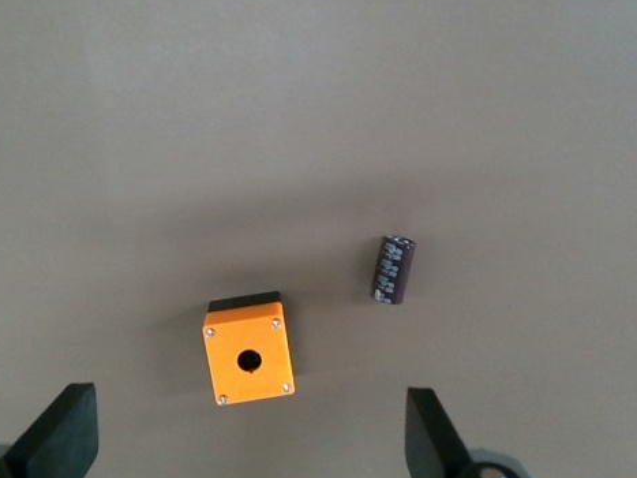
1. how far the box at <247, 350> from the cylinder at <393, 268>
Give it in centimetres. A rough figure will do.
approximately 16 cm
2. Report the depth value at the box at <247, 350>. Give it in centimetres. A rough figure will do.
approximately 48 cm
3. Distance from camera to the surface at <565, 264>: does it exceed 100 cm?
no
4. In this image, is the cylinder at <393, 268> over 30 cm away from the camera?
yes
